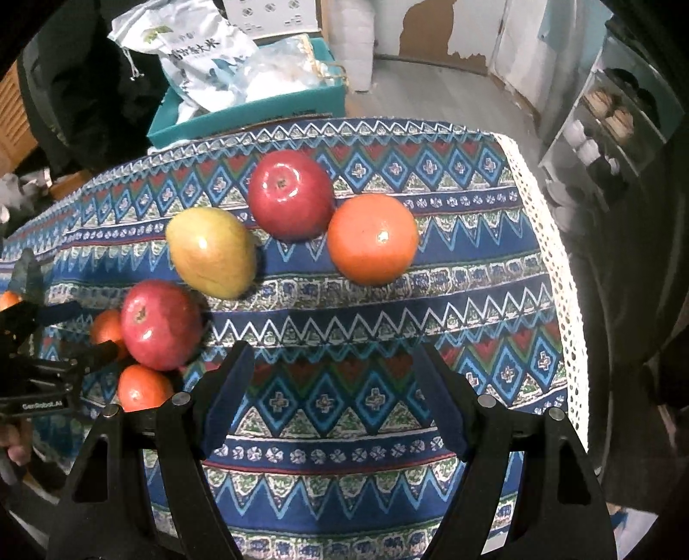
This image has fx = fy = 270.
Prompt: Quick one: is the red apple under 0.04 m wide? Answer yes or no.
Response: no

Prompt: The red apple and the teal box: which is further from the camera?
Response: teal box

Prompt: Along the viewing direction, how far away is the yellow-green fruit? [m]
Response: 0.164

